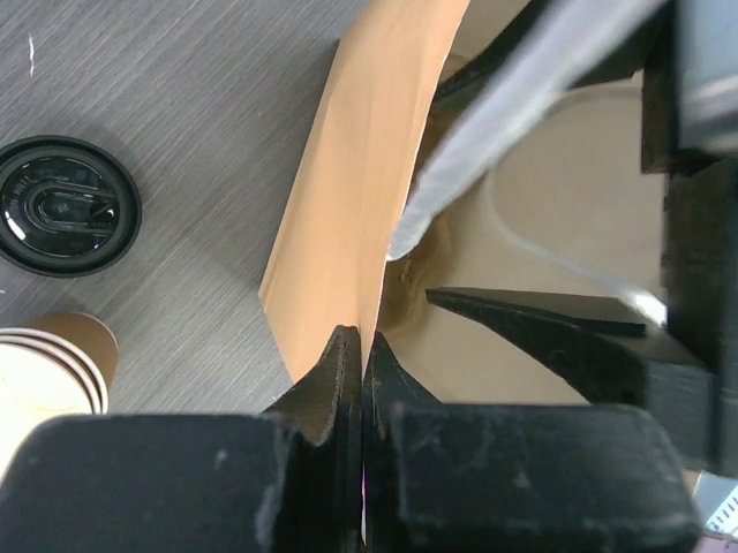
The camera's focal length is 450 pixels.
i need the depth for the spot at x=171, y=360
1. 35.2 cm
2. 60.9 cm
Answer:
1
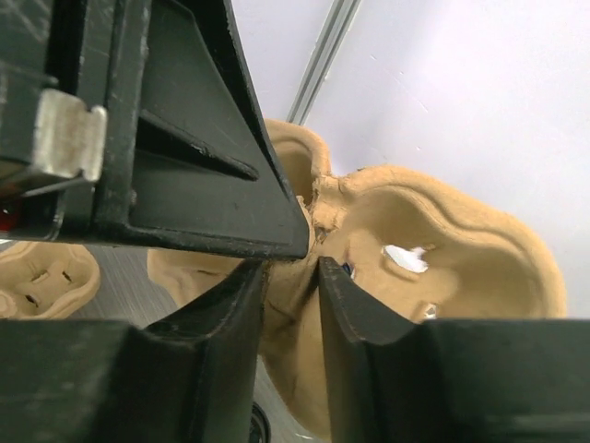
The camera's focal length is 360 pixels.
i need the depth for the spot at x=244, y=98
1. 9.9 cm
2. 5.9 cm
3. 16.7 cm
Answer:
1
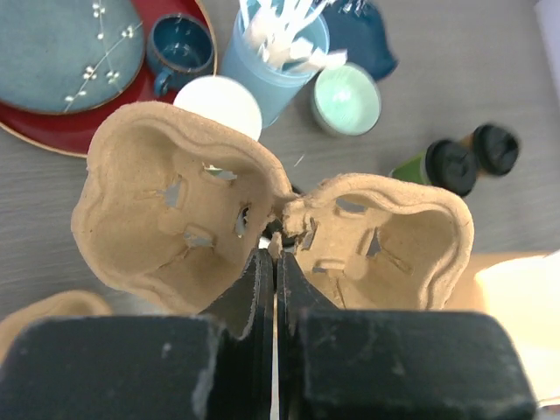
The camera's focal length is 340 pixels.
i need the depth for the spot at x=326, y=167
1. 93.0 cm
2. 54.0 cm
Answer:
2
